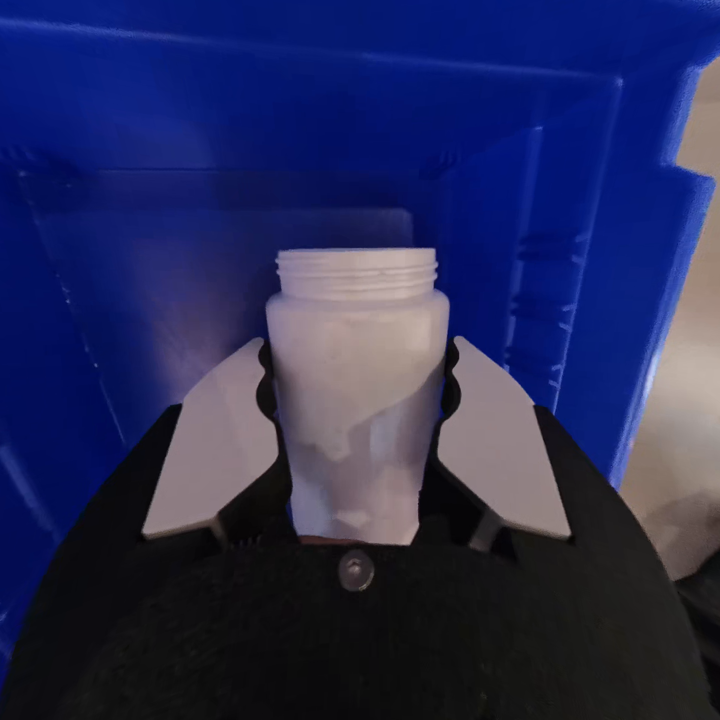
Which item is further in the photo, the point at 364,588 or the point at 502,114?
the point at 502,114

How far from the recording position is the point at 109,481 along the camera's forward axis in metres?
0.067

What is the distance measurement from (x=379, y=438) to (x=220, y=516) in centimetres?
5.9

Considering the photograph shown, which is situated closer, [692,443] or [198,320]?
[198,320]

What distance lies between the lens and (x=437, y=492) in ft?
0.234

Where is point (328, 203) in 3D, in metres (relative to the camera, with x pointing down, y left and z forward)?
(-0.076, 0.015, 0.146)

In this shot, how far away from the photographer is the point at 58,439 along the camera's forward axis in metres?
0.120

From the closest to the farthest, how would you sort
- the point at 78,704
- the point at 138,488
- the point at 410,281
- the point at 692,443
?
the point at 78,704
the point at 138,488
the point at 410,281
the point at 692,443

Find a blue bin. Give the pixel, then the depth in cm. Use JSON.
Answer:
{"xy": [195, 136], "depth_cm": 10.1}

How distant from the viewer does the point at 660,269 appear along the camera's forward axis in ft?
0.276

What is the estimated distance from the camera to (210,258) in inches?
5.56

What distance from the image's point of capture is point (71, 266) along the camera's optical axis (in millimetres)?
129

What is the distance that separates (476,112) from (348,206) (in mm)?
67

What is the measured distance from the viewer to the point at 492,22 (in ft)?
0.203

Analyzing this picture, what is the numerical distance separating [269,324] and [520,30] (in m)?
0.097

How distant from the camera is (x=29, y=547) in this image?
0.104 metres

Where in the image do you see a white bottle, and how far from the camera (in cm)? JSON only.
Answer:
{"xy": [356, 409], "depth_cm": 10.2}

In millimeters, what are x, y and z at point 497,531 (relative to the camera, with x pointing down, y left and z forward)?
(34, -27, 60)

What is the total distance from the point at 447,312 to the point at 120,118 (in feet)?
0.376
